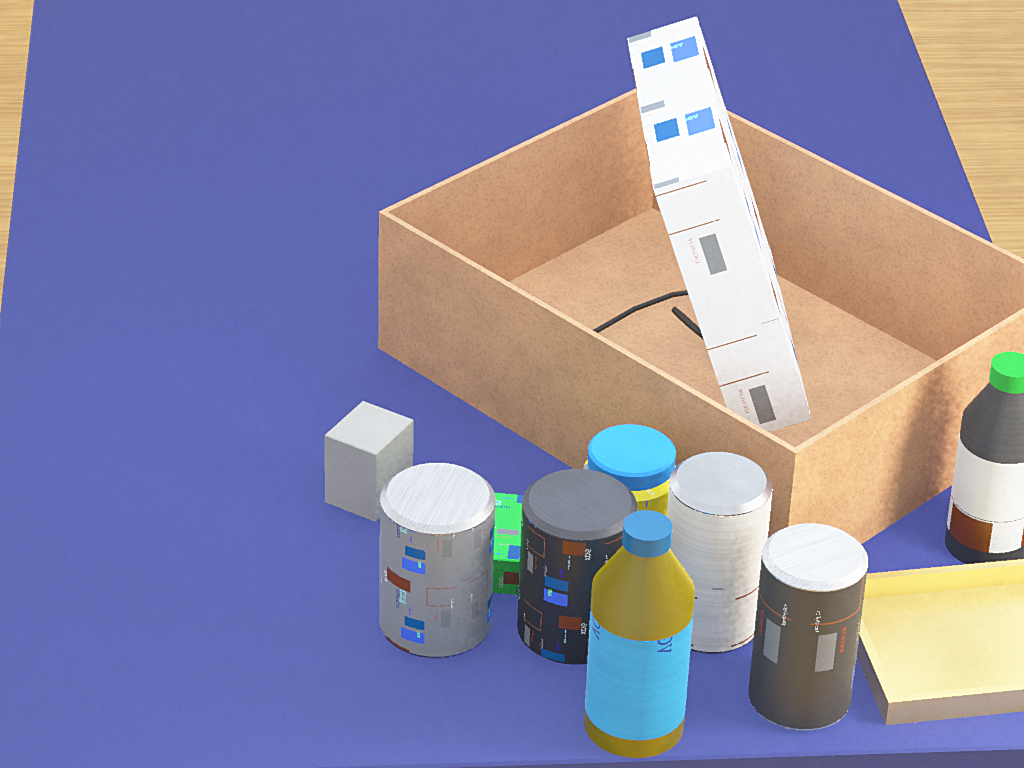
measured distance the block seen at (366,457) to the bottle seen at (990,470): 42 centimetres
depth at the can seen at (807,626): 185 centimetres
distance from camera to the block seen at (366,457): 204 centimetres
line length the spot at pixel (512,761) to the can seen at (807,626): 20 centimetres
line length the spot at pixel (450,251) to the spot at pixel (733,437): 27 centimetres
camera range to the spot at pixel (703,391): 221 centimetres
